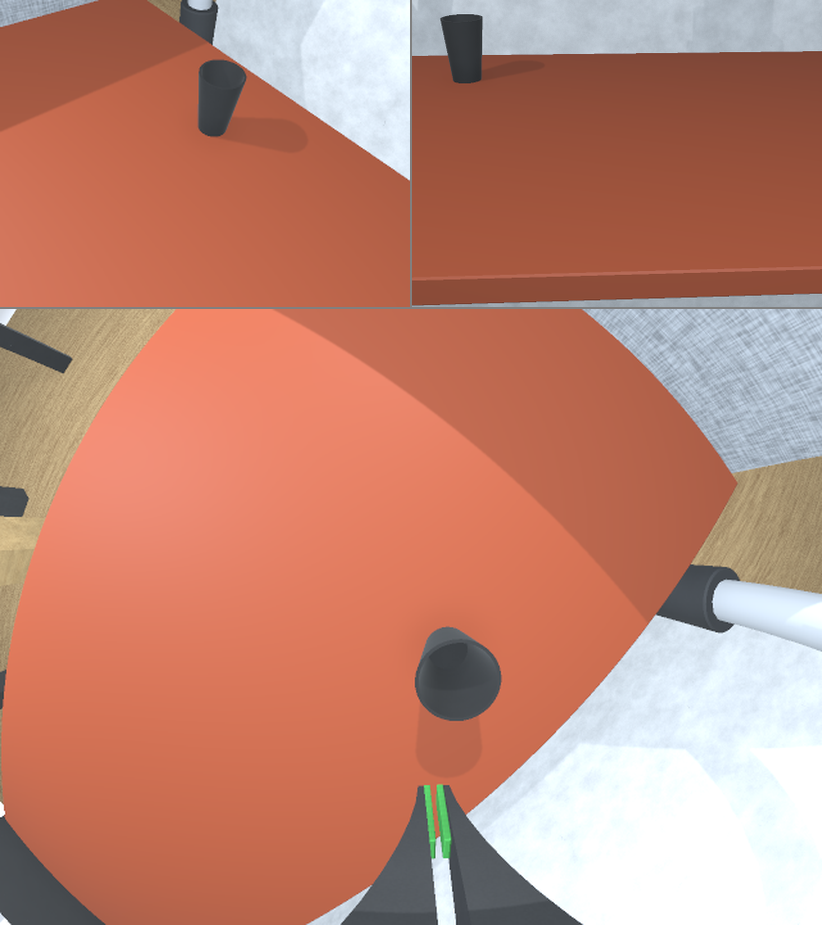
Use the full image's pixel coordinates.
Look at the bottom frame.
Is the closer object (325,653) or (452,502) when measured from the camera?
(452,502)

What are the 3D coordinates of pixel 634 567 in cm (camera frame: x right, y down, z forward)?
(26.8, -5.9, 38.0)

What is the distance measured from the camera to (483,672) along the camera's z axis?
330 millimetres

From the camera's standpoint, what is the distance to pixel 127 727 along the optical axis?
425 mm

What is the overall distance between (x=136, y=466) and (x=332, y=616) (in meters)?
0.35

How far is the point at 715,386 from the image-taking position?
30.0 cm

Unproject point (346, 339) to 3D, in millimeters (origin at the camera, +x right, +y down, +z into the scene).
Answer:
(-77, -328, 341)

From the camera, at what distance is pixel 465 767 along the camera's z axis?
0.42 metres

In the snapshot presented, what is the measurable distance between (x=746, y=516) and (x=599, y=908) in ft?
6.17

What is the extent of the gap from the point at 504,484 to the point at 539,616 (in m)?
0.15

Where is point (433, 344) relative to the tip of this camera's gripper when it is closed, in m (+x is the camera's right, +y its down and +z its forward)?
(0.017, -0.384, 0.212)

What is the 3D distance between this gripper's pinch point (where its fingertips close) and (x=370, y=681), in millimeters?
280

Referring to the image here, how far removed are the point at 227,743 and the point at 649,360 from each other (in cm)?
80.2

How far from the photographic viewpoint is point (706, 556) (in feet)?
4.21

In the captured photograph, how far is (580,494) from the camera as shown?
368 mm

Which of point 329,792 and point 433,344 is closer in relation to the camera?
point 433,344

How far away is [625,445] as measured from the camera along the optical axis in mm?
357

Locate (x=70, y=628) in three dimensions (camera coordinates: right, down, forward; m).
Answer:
(-0.540, 0.017, 0.402)

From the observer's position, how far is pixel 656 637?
815 mm

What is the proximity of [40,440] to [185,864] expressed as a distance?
2.48 metres

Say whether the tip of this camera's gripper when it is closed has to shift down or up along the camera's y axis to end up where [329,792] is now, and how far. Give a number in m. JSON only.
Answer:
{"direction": "down", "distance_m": 0.159}

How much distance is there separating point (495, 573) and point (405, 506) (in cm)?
12.0

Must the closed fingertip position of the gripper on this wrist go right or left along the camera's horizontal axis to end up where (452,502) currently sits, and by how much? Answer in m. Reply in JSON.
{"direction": "right", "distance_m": 0.036}

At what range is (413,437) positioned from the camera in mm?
362
